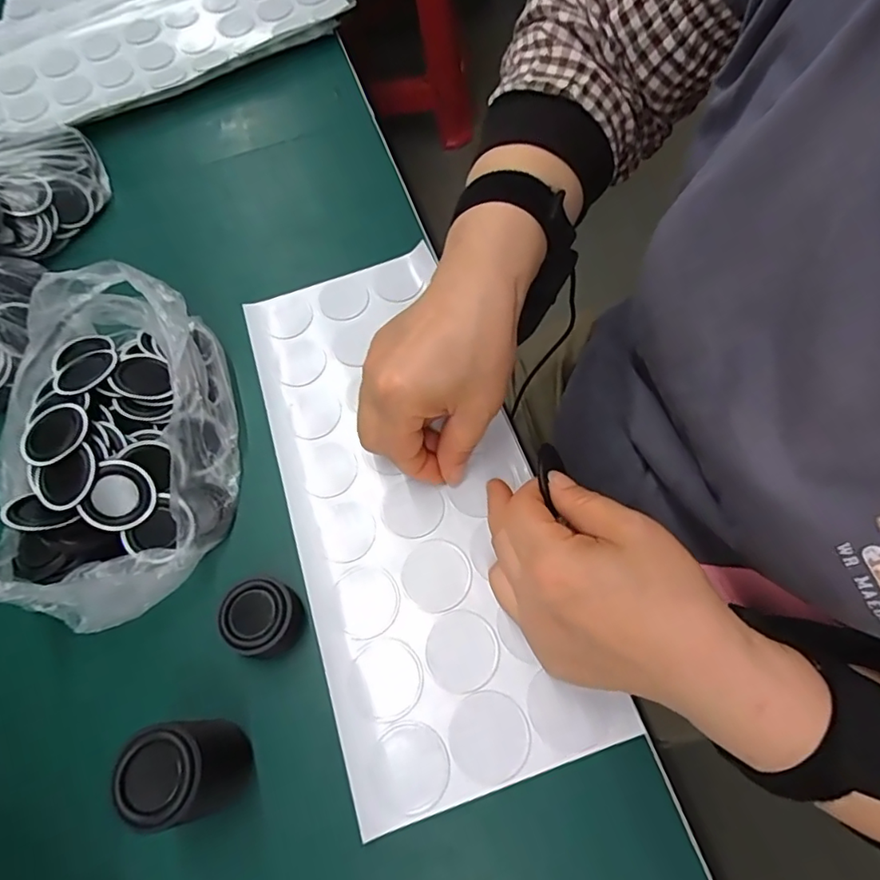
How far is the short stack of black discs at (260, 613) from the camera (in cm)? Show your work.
Edge pixels: (217, 618), (304, 618)
True span ≈ 4.6 cm
Apparent span = 304 - 217 = 87 px
Focal length ≈ 550 px
Depth = focal length * true span / apparent span = 550 * 4.6 / 87 = 29.1 cm
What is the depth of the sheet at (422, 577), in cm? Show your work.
Edge pixels: (308, 286), (505, 786)
True span ≈ 32.4 cm
Apparent span = sqrt((505 - 308)^2 + (786 - 286)^2) = 537 px
Depth = focal length * true span / apparent span = 550 * 32.4 / 537 = 33.2 cm
